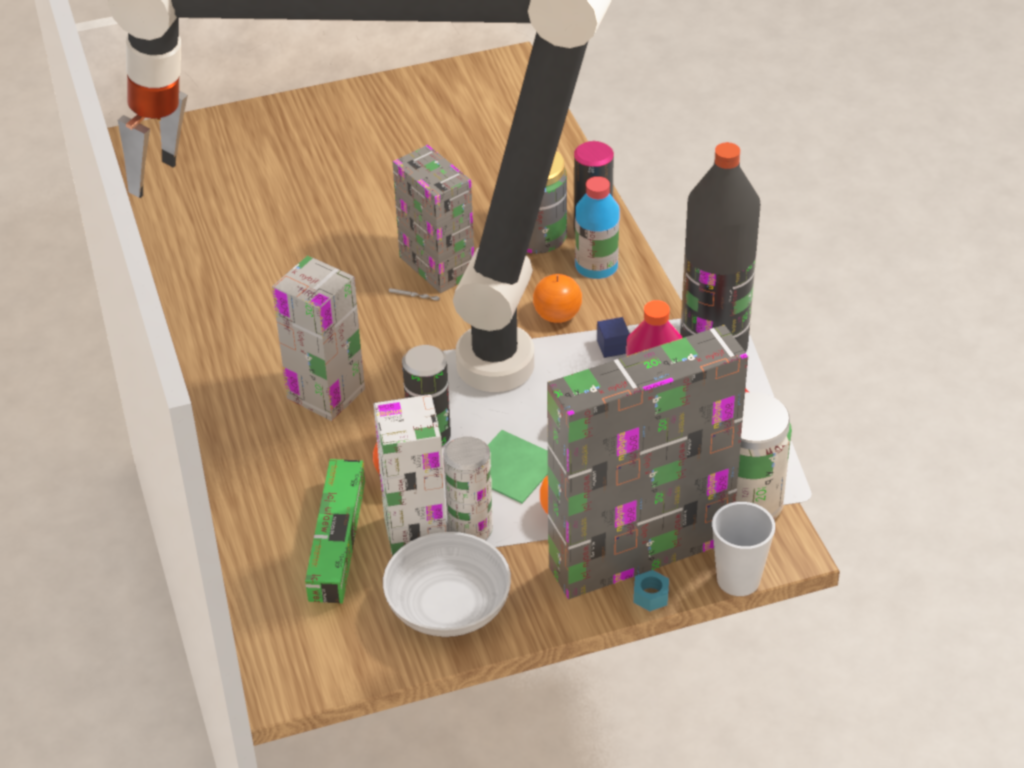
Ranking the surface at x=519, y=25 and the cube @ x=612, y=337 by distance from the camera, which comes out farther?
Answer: The surface at x=519, y=25, I'd say.
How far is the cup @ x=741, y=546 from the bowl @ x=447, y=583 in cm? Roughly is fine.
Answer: Best guess: 34 centimetres.
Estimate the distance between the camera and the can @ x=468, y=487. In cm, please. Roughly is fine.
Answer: 227 centimetres or so.
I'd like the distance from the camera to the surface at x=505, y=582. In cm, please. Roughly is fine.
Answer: Approximately 227 centimetres.
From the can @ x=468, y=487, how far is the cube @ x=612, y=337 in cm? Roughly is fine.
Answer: Approximately 37 centimetres.
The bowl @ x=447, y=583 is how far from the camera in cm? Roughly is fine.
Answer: Approximately 230 centimetres.
